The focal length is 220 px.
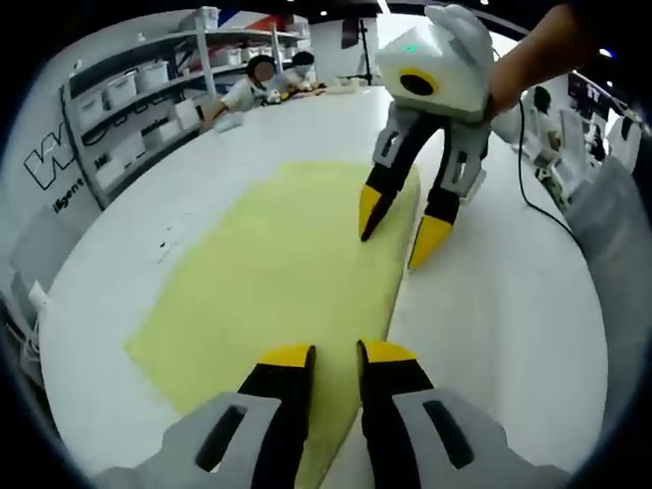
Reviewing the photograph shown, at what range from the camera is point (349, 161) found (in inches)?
12.78

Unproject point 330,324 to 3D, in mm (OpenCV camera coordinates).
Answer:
(0, 55, 141)

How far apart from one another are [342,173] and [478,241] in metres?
0.194

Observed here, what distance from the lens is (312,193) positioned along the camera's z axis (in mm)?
260

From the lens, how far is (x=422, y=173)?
0.283 m

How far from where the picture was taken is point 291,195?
263 mm

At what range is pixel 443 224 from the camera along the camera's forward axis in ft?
0.474

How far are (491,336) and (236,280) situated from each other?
8.46 inches

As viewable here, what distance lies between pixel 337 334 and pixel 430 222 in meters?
0.104

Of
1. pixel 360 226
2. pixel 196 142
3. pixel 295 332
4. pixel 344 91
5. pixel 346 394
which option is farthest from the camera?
pixel 344 91

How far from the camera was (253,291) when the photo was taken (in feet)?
0.548

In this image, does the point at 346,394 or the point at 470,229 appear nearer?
the point at 346,394

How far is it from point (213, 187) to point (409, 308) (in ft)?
1.128

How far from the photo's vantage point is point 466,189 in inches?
5.23

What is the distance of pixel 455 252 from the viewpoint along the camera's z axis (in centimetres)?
17.8

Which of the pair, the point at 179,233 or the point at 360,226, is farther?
the point at 179,233

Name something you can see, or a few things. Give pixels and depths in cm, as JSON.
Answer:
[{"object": "white worktop", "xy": [509, 306], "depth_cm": 13.0}]

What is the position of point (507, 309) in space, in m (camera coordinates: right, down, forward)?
(0.148, 0.054, 0.129)
